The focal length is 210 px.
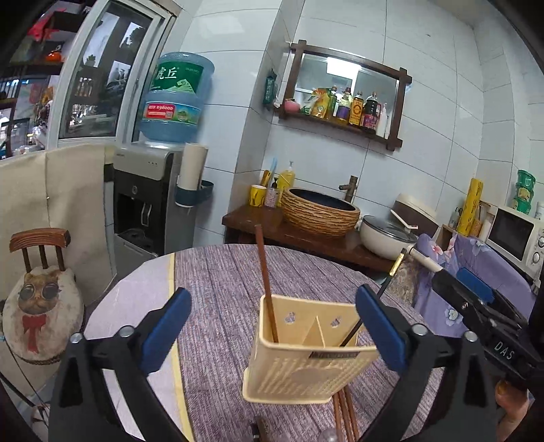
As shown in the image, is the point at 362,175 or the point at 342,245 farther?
the point at 362,175

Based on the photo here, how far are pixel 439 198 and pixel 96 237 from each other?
1898 mm

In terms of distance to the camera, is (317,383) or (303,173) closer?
(317,383)

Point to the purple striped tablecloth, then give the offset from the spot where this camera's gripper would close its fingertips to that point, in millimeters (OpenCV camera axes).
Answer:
(218, 292), offset (-114, 100, 282)

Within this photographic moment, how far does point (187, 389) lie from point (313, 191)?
1043mm

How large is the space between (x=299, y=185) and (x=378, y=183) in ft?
1.574

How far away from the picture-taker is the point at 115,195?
0.702 metres

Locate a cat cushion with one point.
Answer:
[37,306]

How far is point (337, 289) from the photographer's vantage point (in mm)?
528

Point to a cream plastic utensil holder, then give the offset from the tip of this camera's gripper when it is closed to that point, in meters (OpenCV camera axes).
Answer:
[306, 371], offset (0.034, 0.109, 0.043)

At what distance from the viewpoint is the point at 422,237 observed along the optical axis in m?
0.786

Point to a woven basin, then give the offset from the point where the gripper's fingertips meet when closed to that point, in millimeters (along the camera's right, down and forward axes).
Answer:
(320,213), offset (186, -95, 673)

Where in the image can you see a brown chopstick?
(266, 282)

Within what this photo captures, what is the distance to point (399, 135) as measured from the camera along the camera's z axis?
0.986 m

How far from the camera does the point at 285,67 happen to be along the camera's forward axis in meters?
0.975

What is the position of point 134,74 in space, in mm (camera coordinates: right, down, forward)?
(-619, -686, 580)

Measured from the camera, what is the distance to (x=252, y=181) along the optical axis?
1.127 metres

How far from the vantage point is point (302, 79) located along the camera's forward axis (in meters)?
1.016

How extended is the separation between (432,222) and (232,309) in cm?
106.3

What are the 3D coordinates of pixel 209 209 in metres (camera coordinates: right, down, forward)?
(-0.292, -0.089, 0.938)

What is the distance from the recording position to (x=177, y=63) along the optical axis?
20.79 inches

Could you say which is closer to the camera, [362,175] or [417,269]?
[417,269]
